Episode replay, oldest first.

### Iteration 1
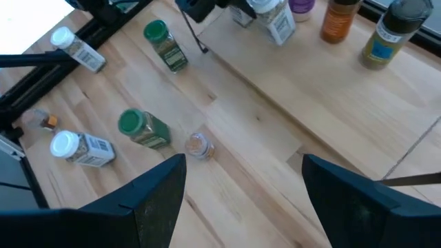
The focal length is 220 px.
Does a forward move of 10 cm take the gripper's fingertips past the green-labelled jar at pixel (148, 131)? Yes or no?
No
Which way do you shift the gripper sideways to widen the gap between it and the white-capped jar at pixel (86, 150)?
Right
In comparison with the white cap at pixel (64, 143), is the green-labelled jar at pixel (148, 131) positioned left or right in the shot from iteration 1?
Right

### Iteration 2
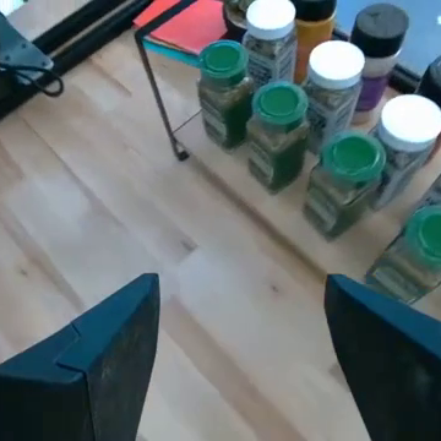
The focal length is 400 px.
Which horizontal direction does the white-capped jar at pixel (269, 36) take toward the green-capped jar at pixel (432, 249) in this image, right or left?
Right
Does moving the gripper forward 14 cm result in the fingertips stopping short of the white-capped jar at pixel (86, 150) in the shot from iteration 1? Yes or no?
Yes
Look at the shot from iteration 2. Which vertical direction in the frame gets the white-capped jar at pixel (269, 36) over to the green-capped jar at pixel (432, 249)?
Down
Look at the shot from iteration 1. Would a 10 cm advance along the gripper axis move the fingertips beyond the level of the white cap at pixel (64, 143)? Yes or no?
No
